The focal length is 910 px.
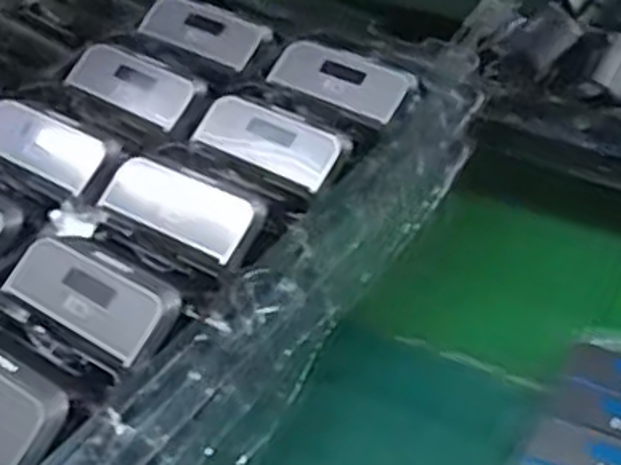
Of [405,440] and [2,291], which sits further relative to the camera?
[405,440]

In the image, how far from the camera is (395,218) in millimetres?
439

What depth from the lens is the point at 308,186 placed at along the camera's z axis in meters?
0.408

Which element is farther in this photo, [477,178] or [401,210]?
[477,178]

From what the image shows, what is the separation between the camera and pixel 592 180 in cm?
58.6

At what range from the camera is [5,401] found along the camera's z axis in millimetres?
322

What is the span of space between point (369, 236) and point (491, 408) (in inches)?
4.02

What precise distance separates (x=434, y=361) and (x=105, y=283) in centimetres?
18.2

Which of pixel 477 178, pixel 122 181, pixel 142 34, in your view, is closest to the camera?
pixel 142 34

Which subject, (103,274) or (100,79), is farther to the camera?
(100,79)

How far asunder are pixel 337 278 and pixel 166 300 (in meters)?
0.091

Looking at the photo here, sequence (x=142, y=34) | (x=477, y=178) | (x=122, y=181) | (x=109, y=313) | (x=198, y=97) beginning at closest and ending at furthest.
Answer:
(x=109, y=313), (x=198, y=97), (x=142, y=34), (x=477, y=178), (x=122, y=181)

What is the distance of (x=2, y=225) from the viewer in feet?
1.294

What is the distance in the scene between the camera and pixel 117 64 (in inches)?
18.84

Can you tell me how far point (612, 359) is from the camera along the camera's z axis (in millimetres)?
441

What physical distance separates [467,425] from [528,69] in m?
0.268

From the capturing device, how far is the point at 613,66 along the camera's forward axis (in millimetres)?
599

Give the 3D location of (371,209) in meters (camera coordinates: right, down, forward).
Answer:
(0.029, -0.011, 0.424)

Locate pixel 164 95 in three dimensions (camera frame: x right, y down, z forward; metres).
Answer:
(-0.073, -0.069, 0.462)

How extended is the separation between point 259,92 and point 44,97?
4.45 inches

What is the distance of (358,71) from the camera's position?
0.462m

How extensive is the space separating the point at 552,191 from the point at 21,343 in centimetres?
36.3

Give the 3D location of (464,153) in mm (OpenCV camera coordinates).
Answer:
(84, -43, 495)
